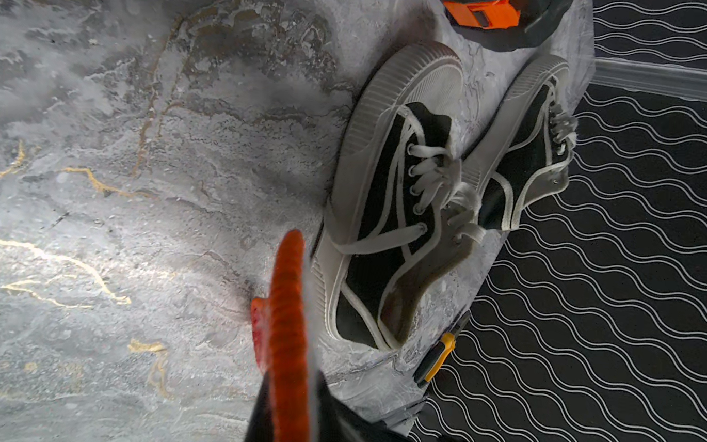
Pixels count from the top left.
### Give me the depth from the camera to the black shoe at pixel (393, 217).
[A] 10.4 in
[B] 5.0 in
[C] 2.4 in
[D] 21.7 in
[A] 10.4 in

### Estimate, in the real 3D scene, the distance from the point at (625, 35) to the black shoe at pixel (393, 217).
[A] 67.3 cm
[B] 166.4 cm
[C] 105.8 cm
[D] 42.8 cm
[A] 67.3 cm

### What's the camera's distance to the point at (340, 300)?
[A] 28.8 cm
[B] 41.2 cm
[A] 28.8 cm

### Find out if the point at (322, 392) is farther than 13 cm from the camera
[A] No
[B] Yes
[A] No

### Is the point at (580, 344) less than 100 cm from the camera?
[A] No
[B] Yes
[B] Yes

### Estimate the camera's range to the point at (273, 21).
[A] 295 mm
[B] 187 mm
[B] 187 mm

